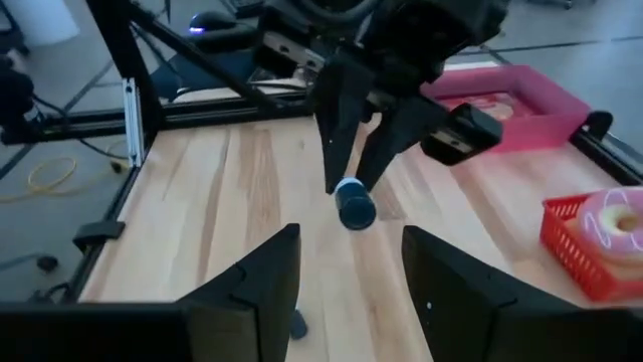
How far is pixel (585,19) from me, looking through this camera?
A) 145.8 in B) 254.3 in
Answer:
A)
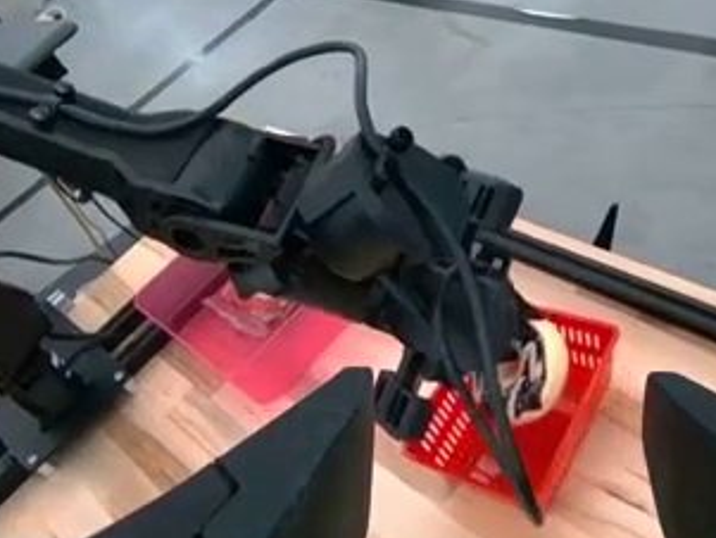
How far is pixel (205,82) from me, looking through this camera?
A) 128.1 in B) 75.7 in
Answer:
A)
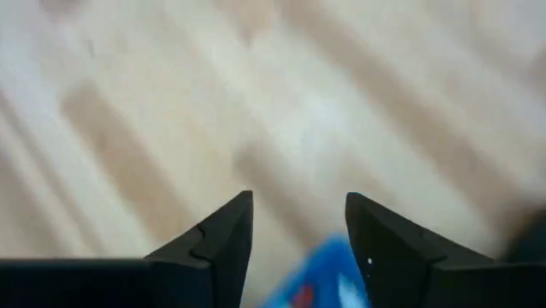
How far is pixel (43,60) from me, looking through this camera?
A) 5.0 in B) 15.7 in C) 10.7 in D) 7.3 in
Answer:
C)
